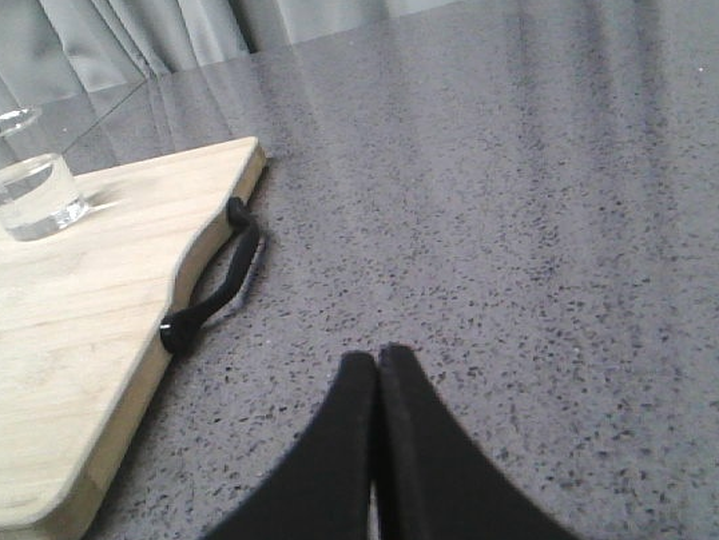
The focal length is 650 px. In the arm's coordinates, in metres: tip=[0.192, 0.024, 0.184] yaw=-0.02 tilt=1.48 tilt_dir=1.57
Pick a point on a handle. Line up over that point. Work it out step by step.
Handle: pixel (178, 329)
Going straight down, the gripper lands: below the picture
Offset right in the picture: about -0.092 m
Offset up in the picture: about 0.115 m
Picture right, in the arm's axes = (cos(yaw), sin(yaw)) = (cos(-0.02), sin(-0.02)) = (1.000, -0.020)
Picture up, in the arm's axes = (-sin(yaw), cos(yaw)) = (0.020, 1.000)
Move = offset right * picture right + offset up * picture up = -0.092 * (1.000, -0.020) + 0.115 * (0.020, 1.000) = (-0.090, 0.117) m
New position = tip + move = (0.192, 0.024) + (-0.090, 0.117) = (0.102, 0.141) m
Distance to move = sqrt((-0.090)^2 + 0.117^2) = 0.148 m
Lined up to begin with (within 0.02 m)? 0.148 >= 0.02, so no
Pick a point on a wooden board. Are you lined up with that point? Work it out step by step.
Wooden board: pixel (59, 358)
Going straight down, the gripper lands: below the picture
Offset right in the picture: about -0.136 m
Offset up in the picture: about 0.109 m
Picture right, in the arm's axes = (cos(yaw), sin(yaw)) = (cos(-0.02), sin(-0.02)) = (1.000, -0.020)
Picture up, in the arm's axes = (-sin(yaw), cos(yaw)) = (0.020, 1.000)
Move = offset right * picture right + offset up * picture up = -0.136 * (1.000, -0.020) + 0.109 * (0.020, 1.000) = (-0.134, 0.112) m
New position = tip + move = (0.192, 0.024) + (-0.134, 0.112) = (0.058, 0.136) m
Distance to move = sqrt((-0.134)^2 + 0.112^2) = 0.175 m
Lined up (within 0.02 m)? 0.175 >= 0.02, so no
